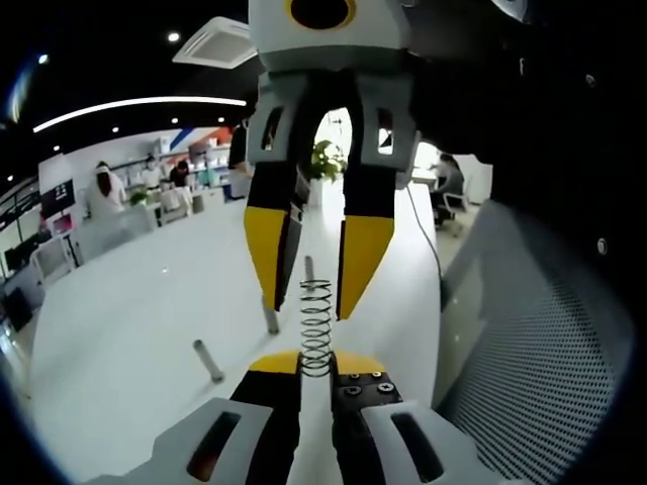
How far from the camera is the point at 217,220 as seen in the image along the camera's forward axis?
34.85 inches

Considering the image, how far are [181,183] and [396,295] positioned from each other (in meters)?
4.149

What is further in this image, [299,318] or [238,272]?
[238,272]

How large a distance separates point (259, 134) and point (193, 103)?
16.845 feet

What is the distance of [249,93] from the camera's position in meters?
3.533

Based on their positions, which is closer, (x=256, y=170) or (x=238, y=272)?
(x=256, y=170)

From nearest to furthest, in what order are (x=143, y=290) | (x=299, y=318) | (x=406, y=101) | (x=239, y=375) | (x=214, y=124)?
(x=406, y=101) → (x=239, y=375) → (x=299, y=318) → (x=143, y=290) → (x=214, y=124)

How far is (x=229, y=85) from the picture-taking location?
3.002 metres

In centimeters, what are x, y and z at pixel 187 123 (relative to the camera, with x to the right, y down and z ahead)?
(-307.3, -291.4, 358.9)

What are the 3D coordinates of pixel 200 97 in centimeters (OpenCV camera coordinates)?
(-244.2, -310.2, 300.7)

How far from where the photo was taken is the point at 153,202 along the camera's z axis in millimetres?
2272

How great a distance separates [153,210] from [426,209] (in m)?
2.933

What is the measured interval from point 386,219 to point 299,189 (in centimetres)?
4.3

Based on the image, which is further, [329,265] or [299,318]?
[329,265]

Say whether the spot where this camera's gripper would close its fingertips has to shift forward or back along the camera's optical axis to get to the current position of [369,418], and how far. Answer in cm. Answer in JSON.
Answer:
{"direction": "back", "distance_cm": 6.8}

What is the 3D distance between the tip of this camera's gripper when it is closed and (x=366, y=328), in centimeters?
15.6

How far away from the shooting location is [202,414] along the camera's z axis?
4.4cm

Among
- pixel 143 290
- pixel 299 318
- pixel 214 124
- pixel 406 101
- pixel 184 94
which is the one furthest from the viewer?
pixel 214 124

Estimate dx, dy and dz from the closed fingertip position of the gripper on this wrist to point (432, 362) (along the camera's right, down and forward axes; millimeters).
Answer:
(120, 66, 76)

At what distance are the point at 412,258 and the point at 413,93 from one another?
395 millimetres

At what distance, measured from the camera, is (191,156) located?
3.318m

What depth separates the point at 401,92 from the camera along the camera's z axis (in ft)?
0.263

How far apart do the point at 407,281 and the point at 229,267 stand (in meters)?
0.362

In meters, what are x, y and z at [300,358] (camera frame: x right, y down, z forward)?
(-0.010, 0.052, 0.094)

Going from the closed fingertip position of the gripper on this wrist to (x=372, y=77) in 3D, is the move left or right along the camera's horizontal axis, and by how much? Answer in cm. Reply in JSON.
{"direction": "right", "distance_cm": 2.3}

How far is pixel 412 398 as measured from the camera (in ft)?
0.510

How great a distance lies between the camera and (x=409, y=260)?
42.5 centimetres
